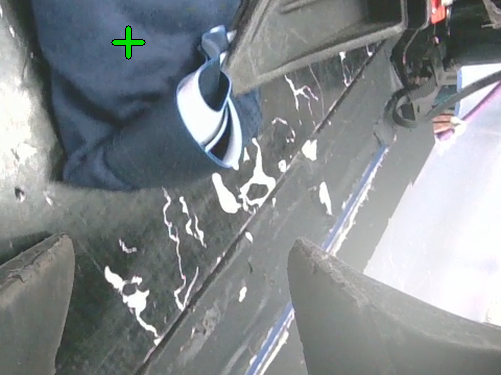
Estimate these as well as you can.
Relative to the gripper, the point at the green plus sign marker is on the left.
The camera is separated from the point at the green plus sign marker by 6 inches.
